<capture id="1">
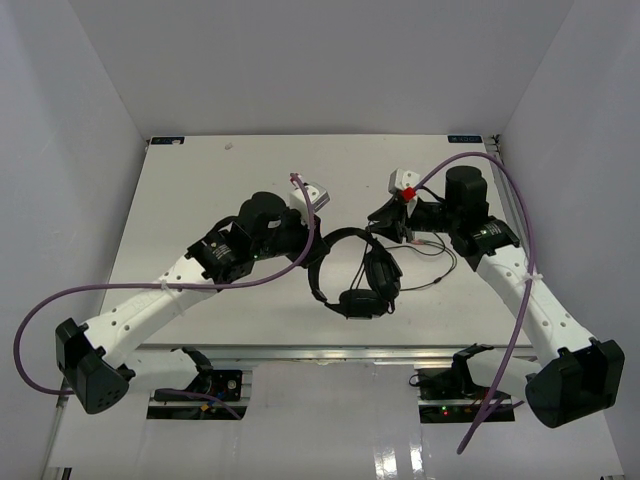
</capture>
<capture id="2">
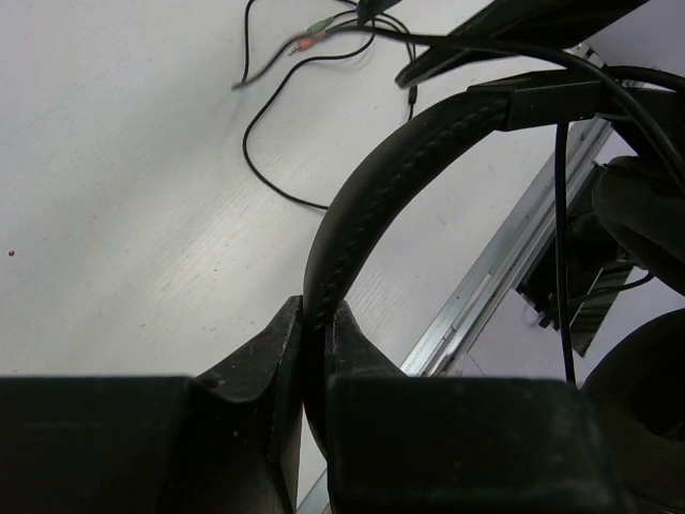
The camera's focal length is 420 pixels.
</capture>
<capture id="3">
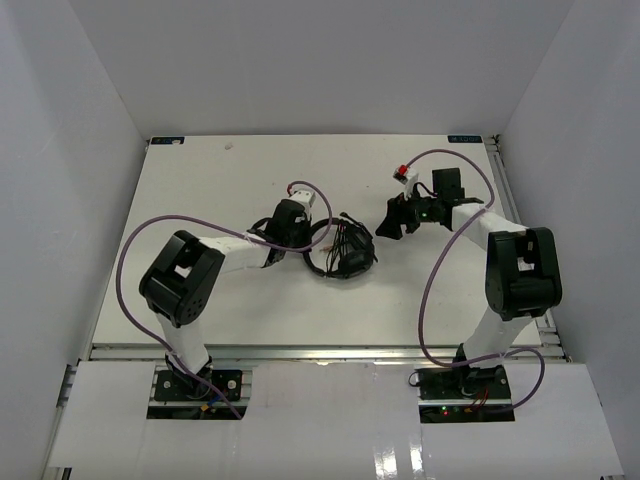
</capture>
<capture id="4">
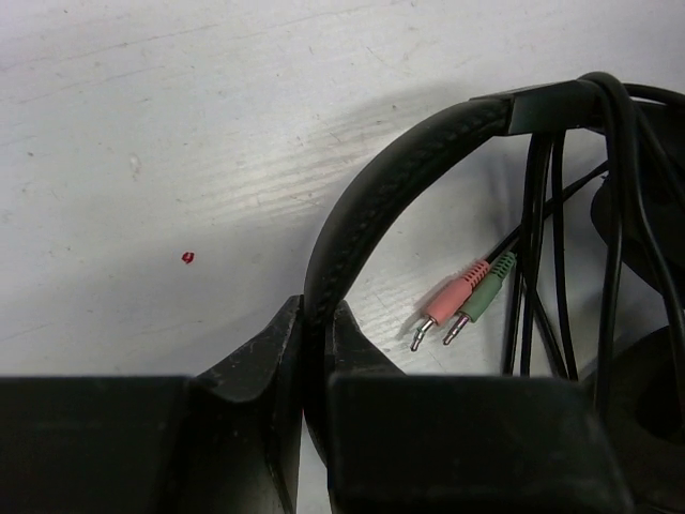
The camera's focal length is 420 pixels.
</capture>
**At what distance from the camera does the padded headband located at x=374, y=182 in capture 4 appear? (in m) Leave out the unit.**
0.110

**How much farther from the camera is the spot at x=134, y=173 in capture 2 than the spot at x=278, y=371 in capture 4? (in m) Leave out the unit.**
0.277

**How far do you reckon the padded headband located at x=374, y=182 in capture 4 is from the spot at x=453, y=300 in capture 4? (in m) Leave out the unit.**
0.078

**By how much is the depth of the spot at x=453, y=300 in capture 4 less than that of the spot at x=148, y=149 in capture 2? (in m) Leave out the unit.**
0.204

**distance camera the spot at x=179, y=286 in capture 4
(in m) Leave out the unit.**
0.153

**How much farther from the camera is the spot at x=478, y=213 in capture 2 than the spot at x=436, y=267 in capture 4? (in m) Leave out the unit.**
0.285

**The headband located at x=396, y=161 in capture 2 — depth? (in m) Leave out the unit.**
0.104

